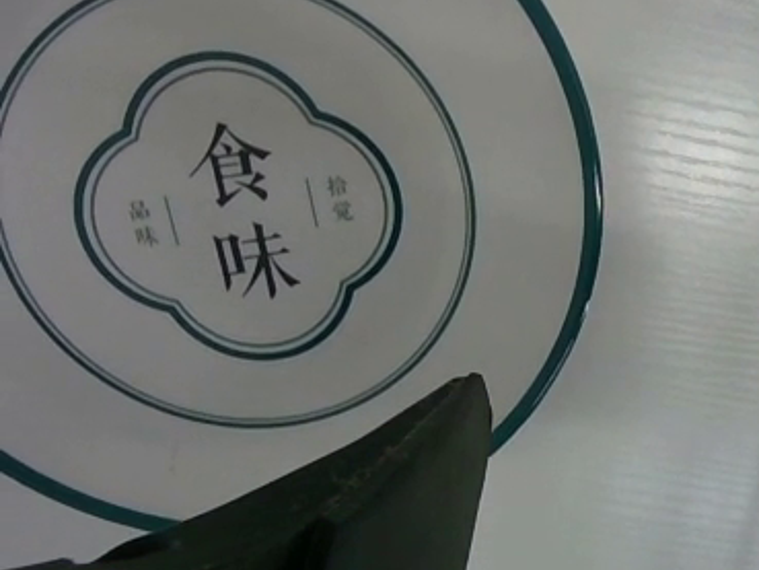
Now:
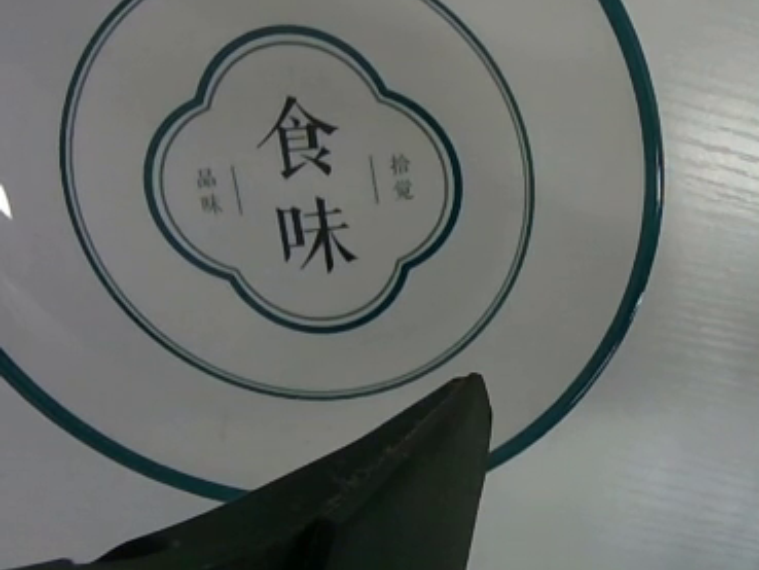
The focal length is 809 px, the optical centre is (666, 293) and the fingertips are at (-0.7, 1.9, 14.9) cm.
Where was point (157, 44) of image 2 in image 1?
[79, 76]
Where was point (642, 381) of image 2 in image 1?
[596, 388]
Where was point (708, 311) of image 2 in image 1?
[658, 315]
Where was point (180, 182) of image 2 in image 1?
[112, 216]
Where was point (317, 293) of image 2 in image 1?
[261, 319]
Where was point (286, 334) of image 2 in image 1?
[232, 363]
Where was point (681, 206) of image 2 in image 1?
[626, 212]
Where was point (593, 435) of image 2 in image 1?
[551, 444]
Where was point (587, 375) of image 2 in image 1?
[539, 386]
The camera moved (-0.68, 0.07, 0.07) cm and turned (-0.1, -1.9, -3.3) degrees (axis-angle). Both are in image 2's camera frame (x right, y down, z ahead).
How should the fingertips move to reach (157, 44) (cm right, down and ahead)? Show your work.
In image 1: (79, 76)
Lens distortion: small
Without the rotation = (79, 76) rotated by (0.1, 1.9, 3.3) degrees = (132, 48)
Disparity in x = 132 - 157 = -25 px
Pixels from centre = 132 - 666 = -534 px
Depth = (focal length * move right - pixels from centre * move ahead) / disparity = (809 * (-0.68) - (-534) * 0.07) / (-25) = (-550.12 - (-37.38)) / (-25) = -512.74 / (-25) = 20.5 cm
Right of the camera ~ -13.1 cm
Down from the camera ~ -6.4 cm
From the fingertips = (right, down, depth) - fingertips = (-13.1, -6.4, 20.5) - (-0.7, 1.9, 14.9) = (-12.4, -8.3, 5.6) cm
Would closing now pinch that exact spot? no
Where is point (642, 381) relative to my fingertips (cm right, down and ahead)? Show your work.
In image 1: (596, 388)
Lens distortion: small
Without the rotation = (596, 388) rotated by (0.1, 1.9, 3.3) degrees = (618, 383)
Disparity in x = 618 - 642 = -24 px
Pixels from centre = 618 - 666 = -48 px
Depth = (focal length * move right - pixels from centre * move ahead) / disparity = (809 * (-0.68) - (-48) * 0.07) / (-24) = (-550.12 - (-3.36)) / (-24) = -546.76 / (-24) = 22.8 cm
Right of the camera = (x - centre x) * depth / focal length = (642 - 666) * 22.8 / 809 = -0.7 cm
Down from the camera = (y - centre y) * depth / focal length = (381 - 293) * 22.8 / 809 = 2.5 cm
From the fingertips = (right, down, depth) - fingertips = (-0.7, 2.5, 22.8) - (-0.7, 1.9, 14.9) = (0.0, 0.6, 7.9) cm
Would closing now pinch that exact spot? no
